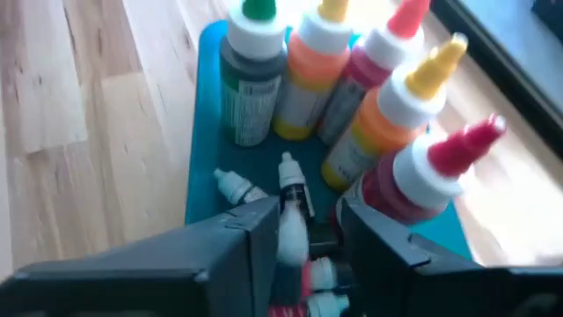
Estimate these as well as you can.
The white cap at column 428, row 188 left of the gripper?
no
